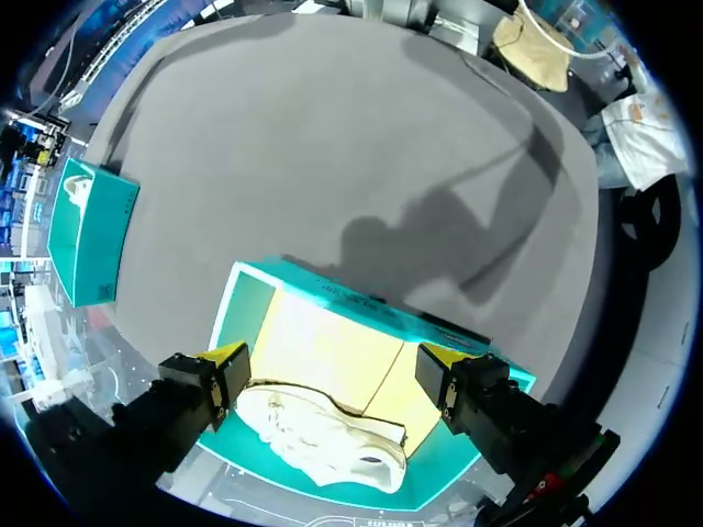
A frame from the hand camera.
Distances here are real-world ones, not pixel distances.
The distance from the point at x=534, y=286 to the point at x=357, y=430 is 39.1 centimeters.
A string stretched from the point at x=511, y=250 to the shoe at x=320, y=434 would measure 41.7 centimeters.
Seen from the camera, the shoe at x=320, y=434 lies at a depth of 26.1 centimeters.
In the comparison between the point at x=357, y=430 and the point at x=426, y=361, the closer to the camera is the point at x=426, y=361.
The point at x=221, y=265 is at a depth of 34.4 centimeters.
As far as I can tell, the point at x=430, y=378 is 9.4 centimeters from the camera.
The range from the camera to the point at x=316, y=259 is 33.7 centimeters.
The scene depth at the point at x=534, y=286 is 32.0 centimeters.
